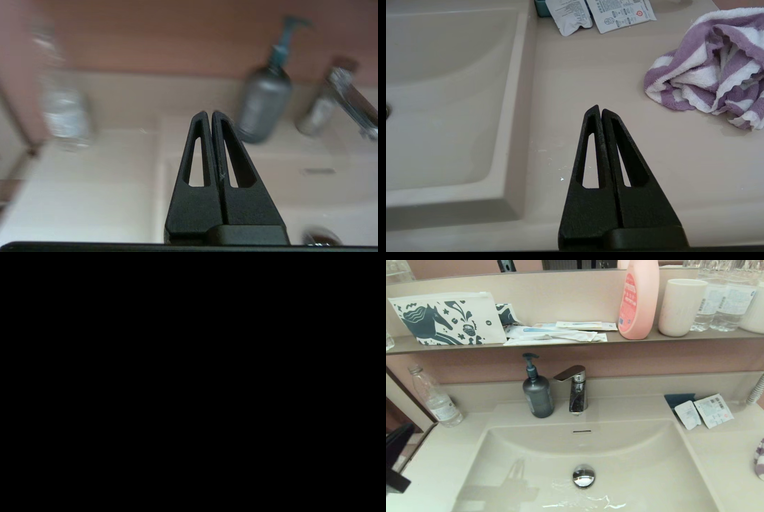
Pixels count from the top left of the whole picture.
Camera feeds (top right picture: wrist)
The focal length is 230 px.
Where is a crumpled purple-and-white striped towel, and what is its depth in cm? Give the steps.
Location: (733, 62)
Edges: (718, 114), (748, 7)
Apparent size = sqrt((748 - 718)^2 + (114 - 7)^2) = 111 px
Actual size ≈ 13.4 cm
Depth = focal length * actual size / apparent size = 230 * 13.4 / 111 = 27.8 cm
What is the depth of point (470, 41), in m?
0.387
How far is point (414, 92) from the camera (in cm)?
41.0
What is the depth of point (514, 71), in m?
0.276
